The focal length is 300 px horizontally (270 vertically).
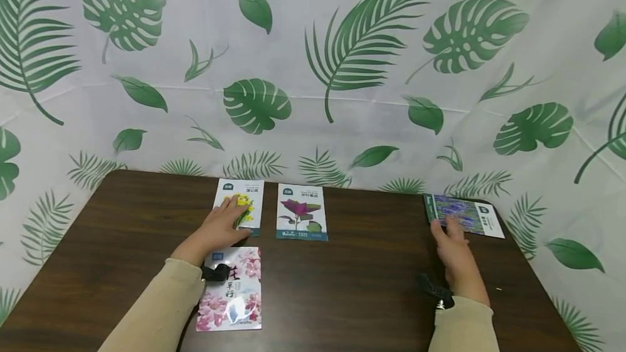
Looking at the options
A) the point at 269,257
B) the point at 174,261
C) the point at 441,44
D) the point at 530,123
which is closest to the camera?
the point at 174,261

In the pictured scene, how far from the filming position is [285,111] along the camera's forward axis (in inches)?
25.39

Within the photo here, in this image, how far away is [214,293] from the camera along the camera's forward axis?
1.783ft

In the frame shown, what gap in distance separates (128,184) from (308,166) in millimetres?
459

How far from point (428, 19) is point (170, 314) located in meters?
0.673

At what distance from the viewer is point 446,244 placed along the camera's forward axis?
2.034ft

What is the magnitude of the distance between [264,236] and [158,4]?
526 millimetres

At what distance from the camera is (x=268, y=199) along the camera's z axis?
0.735 m

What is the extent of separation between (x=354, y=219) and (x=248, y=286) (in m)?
0.304

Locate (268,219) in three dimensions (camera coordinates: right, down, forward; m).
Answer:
(-0.105, 0.112, 0.689)

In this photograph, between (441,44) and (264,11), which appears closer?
(264,11)

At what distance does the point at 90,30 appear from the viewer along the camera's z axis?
497 mm

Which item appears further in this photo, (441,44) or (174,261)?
(441,44)

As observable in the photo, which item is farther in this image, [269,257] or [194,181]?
[194,181]

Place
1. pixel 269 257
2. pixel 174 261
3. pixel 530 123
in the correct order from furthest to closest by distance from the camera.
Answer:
1. pixel 530 123
2. pixel 269 257
3. pixel 174 261

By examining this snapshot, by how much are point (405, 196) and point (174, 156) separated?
61.4 cm

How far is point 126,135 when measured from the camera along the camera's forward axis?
665 mm

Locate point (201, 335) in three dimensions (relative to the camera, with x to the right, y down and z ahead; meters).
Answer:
(-0.191, 0.302, 0.493)

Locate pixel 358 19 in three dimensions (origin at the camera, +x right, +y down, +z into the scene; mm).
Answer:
(75, -295, 522)

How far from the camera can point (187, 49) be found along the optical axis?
541mm

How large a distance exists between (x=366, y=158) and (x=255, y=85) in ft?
1.092

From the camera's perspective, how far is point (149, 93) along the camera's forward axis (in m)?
0.593

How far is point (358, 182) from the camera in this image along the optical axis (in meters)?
0.810
